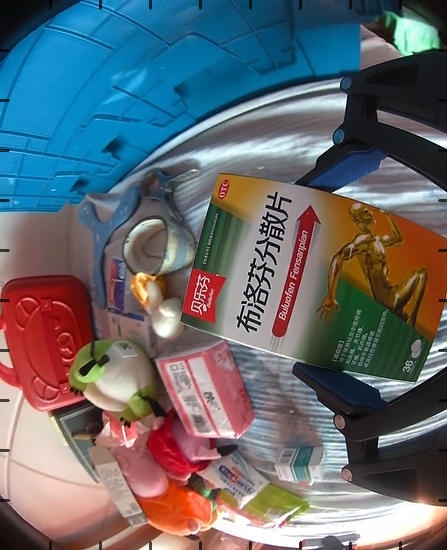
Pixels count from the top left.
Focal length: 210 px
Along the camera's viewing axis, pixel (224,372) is 0.21 m out.
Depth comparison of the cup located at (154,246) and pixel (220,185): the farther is the cup located at (154,246).
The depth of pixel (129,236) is 0.24 m.
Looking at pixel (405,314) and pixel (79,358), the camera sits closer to pixel (405,314).
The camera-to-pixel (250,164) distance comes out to 0.20 m.
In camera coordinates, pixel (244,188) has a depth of 0.10 m.
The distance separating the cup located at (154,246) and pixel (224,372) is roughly 0.18 m.
